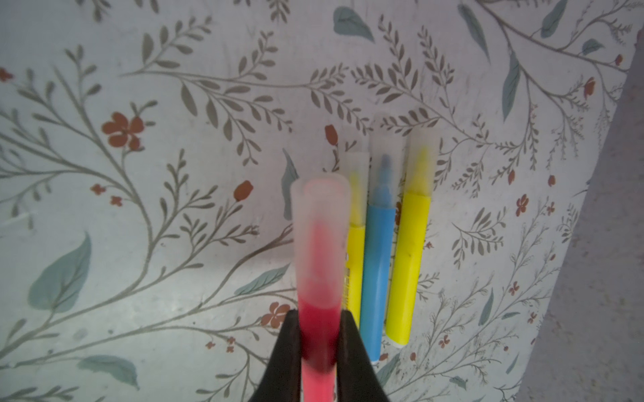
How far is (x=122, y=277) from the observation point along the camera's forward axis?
3.73 inches

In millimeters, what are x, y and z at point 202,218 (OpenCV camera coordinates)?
(-53, 10, 101)

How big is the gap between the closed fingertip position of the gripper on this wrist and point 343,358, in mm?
32

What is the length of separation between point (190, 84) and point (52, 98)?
0.043 meters

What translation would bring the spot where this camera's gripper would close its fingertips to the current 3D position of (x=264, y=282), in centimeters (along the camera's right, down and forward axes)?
(-2.8, -0.7, 2.4)

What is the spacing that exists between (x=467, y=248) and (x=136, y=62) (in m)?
0.219

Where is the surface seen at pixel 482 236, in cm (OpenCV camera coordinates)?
(12.8, 3.0, 17.7)

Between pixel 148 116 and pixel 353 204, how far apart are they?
0.309 ft

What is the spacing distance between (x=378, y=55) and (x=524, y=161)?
150 millimetres

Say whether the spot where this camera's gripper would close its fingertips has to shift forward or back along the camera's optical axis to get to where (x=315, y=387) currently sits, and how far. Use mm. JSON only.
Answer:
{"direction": "back", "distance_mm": 35}

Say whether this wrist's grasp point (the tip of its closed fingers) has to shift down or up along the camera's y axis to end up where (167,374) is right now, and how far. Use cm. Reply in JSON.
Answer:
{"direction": "down", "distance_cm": 3.2}

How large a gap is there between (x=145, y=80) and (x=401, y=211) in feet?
0.446

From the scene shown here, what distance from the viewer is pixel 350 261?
12.0 centimetres

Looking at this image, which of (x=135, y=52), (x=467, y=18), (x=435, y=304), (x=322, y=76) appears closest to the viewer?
(x=135, y=52)

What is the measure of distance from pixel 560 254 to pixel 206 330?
1.070ft

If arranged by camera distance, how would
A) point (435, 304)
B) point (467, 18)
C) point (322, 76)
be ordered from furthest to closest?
point (435, 304) > point (467, 18) > point (322, 76)

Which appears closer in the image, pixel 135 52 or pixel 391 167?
pixel 135 52

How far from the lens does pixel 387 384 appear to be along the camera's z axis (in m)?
0.174

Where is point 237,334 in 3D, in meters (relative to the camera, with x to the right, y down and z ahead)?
(-0.044, 0.069, 0.119)

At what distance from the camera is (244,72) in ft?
0.311

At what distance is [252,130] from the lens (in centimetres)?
10.1

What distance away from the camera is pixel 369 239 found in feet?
0.412

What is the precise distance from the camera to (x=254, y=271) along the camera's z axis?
115 millimetres

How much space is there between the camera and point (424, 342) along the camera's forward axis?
179 mm

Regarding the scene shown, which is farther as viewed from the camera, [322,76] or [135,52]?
[322,76]

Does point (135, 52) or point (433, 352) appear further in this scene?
point (433, 352)

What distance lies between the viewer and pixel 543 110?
17.1 centimetres
